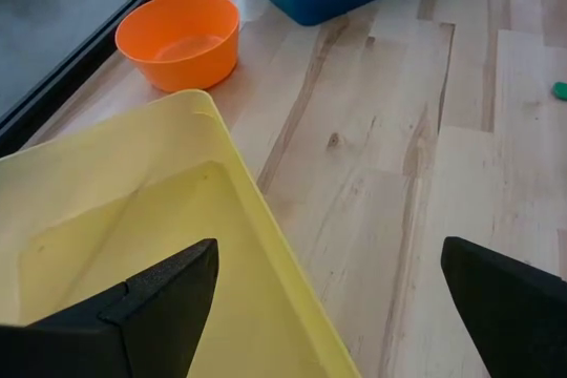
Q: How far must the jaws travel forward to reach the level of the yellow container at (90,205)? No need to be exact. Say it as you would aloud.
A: Fifteen centimetres.
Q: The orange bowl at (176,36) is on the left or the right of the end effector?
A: Left.
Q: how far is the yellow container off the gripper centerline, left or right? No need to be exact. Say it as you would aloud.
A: Left eighteen centimetres.
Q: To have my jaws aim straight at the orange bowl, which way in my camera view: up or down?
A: Up.
